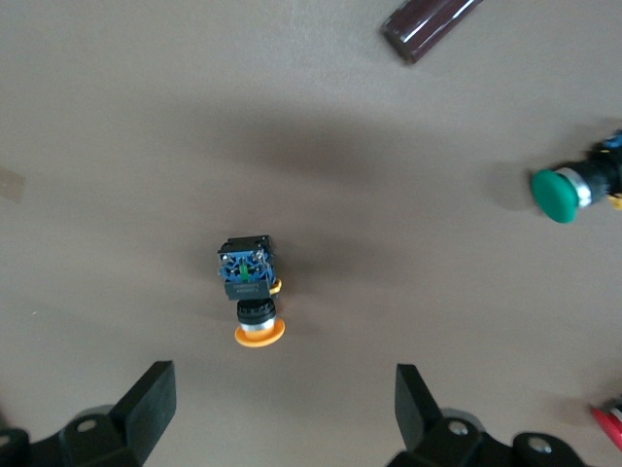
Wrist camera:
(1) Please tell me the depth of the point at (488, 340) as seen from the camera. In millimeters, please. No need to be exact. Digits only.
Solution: 311
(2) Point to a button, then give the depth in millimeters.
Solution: (251, 292), 270 mm
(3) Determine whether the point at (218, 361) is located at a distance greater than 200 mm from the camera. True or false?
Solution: True
